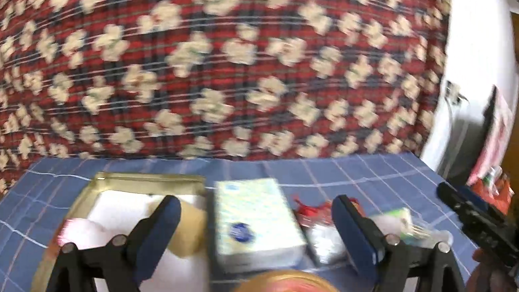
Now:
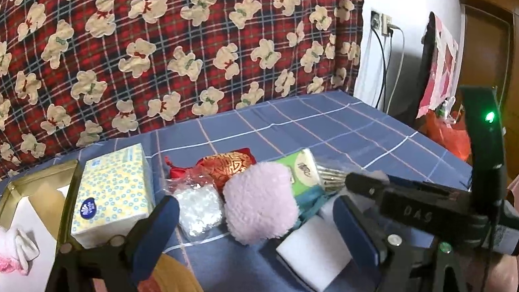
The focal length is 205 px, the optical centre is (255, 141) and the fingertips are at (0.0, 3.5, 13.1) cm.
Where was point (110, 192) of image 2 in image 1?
[265, 222]
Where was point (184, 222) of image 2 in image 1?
[317, 252]
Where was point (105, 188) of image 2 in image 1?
[257, 216]
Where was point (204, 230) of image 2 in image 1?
[333, 259]
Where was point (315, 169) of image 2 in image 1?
[410, 223]
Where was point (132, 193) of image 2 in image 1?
[289, 227]
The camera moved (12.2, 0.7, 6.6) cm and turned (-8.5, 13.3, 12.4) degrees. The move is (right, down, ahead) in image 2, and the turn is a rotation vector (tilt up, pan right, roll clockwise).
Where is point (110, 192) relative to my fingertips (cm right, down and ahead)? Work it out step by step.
Match in image 1: (265, 222)
Lens distortion: too large to triangulate
Depth by eye ≈ 16.6 cm
Right of the camera ≈ -14.7 cm
Down from the camera ≈ 5.2 cm
Offset = (right, down, depth) - fingertips = (-14.7, 5.2, 16.6) - (0.0, 3.5, 13.1) = (-14.7, 1.7, 3.5) cm
Would closing now pinch that exact spot? no
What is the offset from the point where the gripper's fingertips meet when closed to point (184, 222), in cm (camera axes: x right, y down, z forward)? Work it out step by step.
Match in image 1: (317, 252)
Lens distortion: too large to triangulate
Depth by eye ≈ 18.3 cm
Right of the camera ≈ -7.0 cm
Down from the camera ≈ 8.0 cm
Offset = (right, down, depth) - fingertips = (-7.0, 8.0, 18.3) - (0.0, 3.5, 13.1) = (-7.0, 4.5, 5.2) cm
Would closing now pinch that exact spot? no
